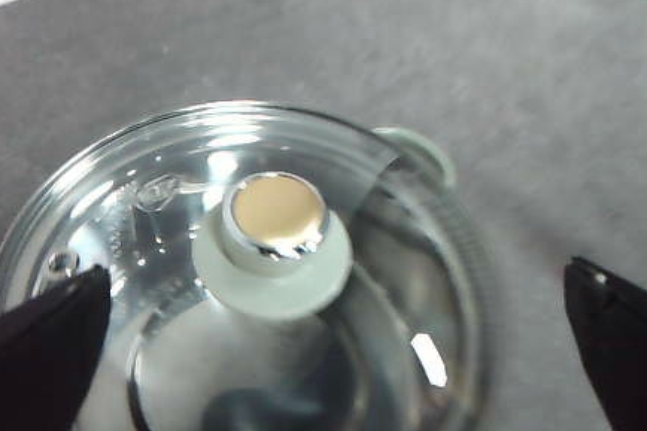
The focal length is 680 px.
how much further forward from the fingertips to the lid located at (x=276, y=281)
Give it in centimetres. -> around 13.9 centimetres
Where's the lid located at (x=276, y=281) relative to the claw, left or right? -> left
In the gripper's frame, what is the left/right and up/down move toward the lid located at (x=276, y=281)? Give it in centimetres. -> left by 2.7 centimetres; down by 8.5 centimetres
